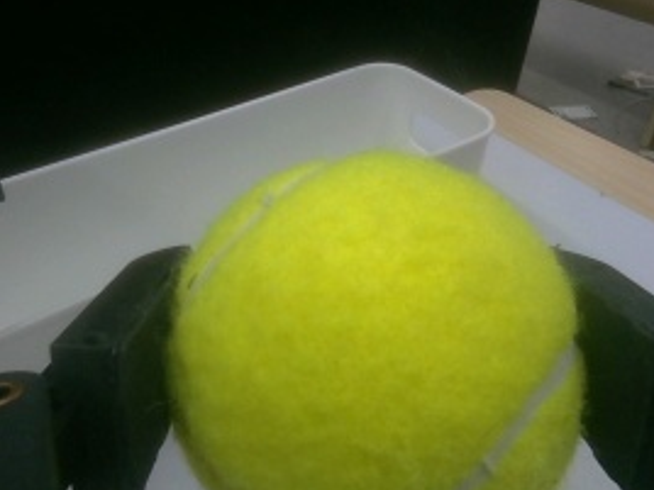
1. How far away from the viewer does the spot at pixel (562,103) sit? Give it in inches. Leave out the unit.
72
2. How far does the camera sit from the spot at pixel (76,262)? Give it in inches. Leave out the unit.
10
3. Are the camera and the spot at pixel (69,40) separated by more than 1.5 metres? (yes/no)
No.
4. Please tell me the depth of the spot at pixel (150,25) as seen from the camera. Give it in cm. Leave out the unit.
106
